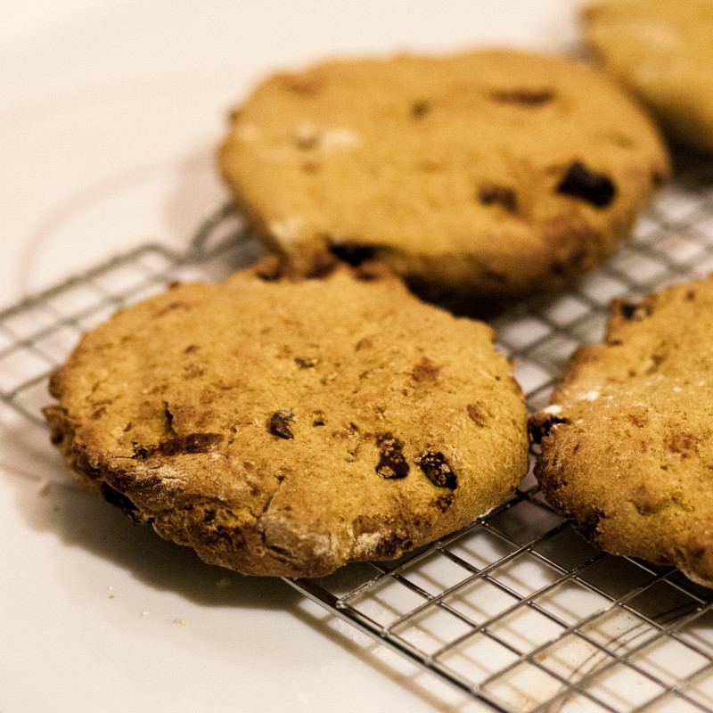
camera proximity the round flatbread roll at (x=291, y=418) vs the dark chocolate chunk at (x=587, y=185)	the round flatbread roll
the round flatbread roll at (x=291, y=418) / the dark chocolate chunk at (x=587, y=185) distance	0.091 m
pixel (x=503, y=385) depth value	0.254 m
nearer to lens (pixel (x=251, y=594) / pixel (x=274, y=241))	pixel (x=251, y=594)
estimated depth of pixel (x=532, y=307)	0.302 m
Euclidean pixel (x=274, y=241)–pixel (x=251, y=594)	0.083 m
